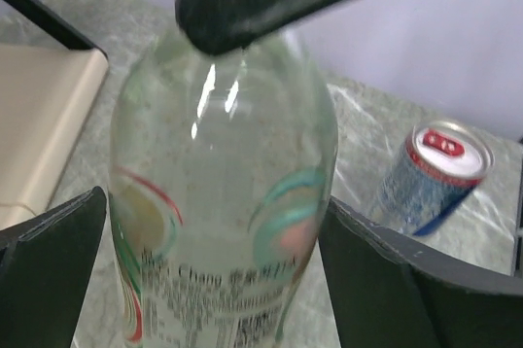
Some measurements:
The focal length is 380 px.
The can located at [442, 160] has a depth from the camera of 23.3 cm.
